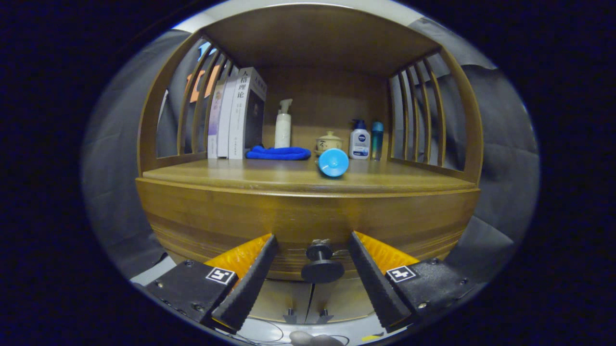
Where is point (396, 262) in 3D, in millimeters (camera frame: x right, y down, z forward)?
(60, 71, 80)

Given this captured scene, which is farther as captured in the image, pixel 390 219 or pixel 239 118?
pixel 239 118

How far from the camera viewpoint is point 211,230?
0.139 metres

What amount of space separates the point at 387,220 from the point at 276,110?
0.517m

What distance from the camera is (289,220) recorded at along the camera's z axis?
139mm

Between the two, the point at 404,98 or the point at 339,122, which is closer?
the point at 404,98

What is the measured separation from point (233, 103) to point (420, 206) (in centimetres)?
47.1

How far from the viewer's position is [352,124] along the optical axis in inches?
20.17

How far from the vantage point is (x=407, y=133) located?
0.365 metres

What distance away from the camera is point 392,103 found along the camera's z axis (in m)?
0.419

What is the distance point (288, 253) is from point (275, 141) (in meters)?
0.421

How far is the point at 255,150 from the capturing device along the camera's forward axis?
0.402m

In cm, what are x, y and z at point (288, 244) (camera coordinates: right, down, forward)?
(-2.4, 8.2, 14.4)

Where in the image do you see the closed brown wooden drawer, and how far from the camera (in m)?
(308, 216), 0.139 m

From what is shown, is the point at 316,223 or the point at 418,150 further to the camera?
the point at 418,150

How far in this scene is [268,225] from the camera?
13.9 centimetres

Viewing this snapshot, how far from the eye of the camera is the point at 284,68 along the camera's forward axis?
0.416 meters

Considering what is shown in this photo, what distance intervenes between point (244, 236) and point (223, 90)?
0.438 meters
